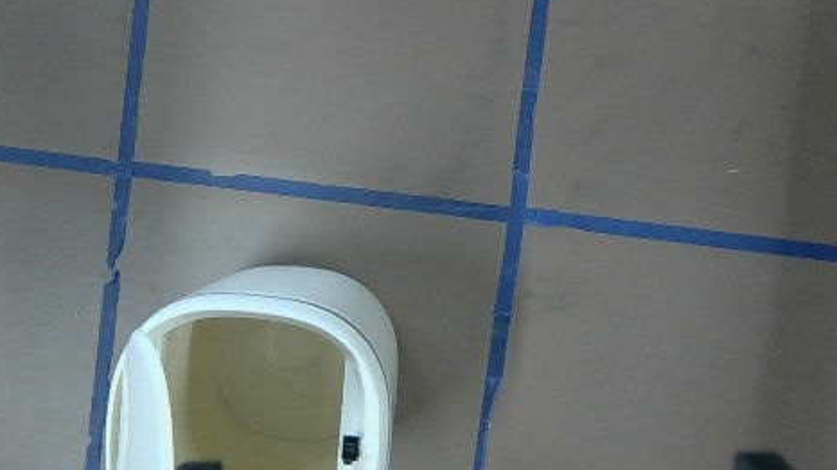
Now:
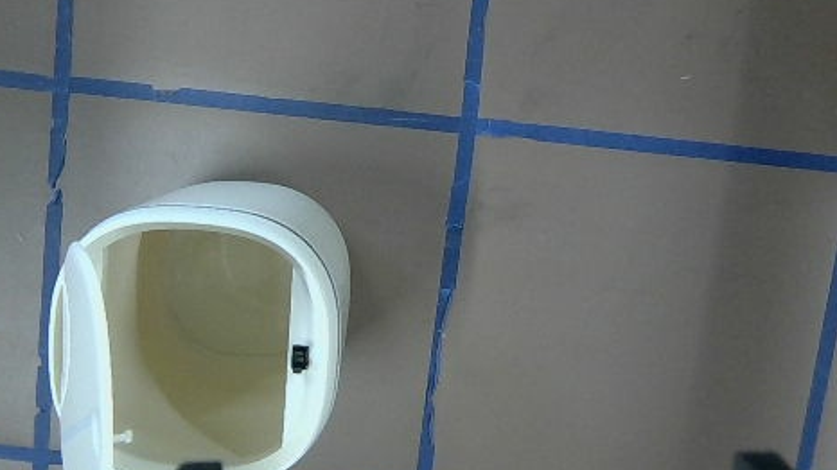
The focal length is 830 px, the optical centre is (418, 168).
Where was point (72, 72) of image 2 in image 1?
[135, 157]
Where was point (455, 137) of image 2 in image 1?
[503, 226]
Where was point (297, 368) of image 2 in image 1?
[347, 459]
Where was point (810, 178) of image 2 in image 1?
out of view
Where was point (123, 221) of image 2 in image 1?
[181, 309]
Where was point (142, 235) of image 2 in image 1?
[198, 323]
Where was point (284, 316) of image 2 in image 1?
[334, 403]
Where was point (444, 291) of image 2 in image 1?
[491, 380]
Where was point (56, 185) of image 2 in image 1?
[114, 266]
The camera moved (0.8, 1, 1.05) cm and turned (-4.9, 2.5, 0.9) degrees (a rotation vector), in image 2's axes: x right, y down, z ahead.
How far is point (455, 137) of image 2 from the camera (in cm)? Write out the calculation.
In image 1: (503, 226)
Lens distortion: small
With the camera's turn undone = (503, 226) rotated by (4.9, -2.5, -0.9) degrees = (467, 154)
Parallax in y = 154 − 137 = 17 px
Pixels from centre = 154 − 168 = -14 px
Depth = (focal length × move down − pixels from centre × move ahead) ÷ parallax = (830 × 1 − (-14) × 1.05) ÷ 17 = (830 − (-14.7)) ÷ 17 = 844.7 ÷ 17 = 49.7 cm
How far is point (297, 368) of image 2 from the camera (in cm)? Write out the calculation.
In image 1: (347, 459)
Lens distortion: small
With the camera's turn undone = (347, 459) rotated by (4.9, -2.5, -0.9) degrees = (317, 384)
Parallax in x = 317 − 297 = 20 px
Pixels from centre = 317 − 418 = -101 px
Depth = (focal length × move right − pixels from centre × move ahead) ÷ parallax = (830 × 0.8 − (-101) × 1.05) ÷ 20 = (664 − (-106.05)) ÷ 20 = 770.05 ÷ 20 = 38.5 cm
